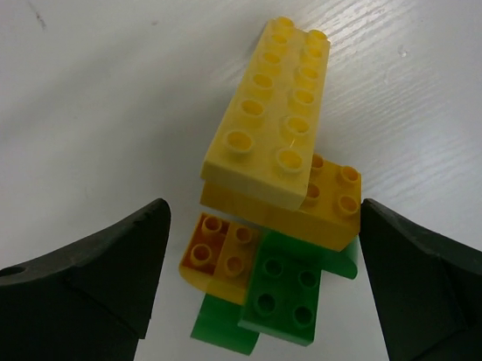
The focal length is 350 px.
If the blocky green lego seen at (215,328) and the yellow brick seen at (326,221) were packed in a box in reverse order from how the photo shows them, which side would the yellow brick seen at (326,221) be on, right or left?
left

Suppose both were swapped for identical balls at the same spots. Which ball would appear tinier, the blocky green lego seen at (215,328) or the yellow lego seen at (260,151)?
the blocky green lego

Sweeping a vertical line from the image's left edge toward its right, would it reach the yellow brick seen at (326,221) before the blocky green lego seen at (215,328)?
no

